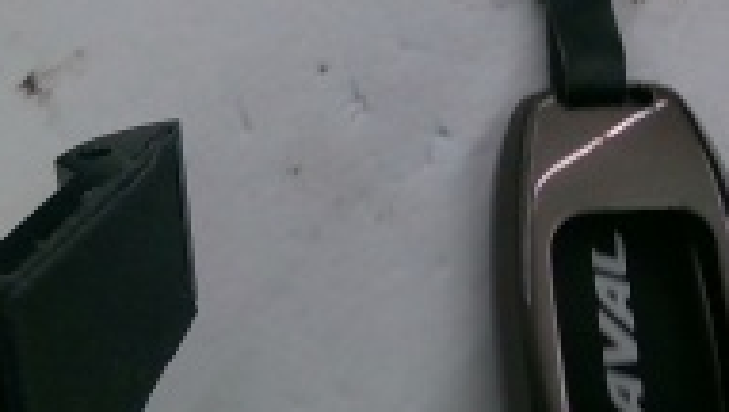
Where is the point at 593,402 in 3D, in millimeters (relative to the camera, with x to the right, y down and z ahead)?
(34, 29, 124)

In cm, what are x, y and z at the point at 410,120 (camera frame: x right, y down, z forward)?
(0.9, -1.6, 15.1)

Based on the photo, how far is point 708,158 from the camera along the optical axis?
0.127 meters

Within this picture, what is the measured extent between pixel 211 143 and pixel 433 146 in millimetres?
40

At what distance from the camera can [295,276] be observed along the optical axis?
0.471 feet

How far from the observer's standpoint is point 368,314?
0.464 ft

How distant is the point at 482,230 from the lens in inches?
5.69

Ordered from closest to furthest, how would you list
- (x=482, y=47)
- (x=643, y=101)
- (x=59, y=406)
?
(x=59, y=406) → (x=643, y=101) → (x=482, y=47)

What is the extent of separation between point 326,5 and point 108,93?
43 millimetres

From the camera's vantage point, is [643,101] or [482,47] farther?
[482,47]

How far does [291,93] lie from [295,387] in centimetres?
5.2

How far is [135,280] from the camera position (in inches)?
3.48

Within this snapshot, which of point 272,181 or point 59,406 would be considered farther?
point 272,181

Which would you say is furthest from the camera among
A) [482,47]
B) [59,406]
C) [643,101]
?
[482,47]

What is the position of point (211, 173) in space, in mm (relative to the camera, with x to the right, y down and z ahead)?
(-26, -6, 149)

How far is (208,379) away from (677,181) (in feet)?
0.267

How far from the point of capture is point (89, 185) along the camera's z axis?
8.6 cm

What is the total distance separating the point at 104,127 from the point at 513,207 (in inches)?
2.94

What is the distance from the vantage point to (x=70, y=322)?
0.247 ft

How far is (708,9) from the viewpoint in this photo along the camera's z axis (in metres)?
0.155

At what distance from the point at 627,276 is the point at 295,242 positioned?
5.6cm

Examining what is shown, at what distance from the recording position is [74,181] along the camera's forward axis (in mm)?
87

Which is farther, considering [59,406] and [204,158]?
[204,158]
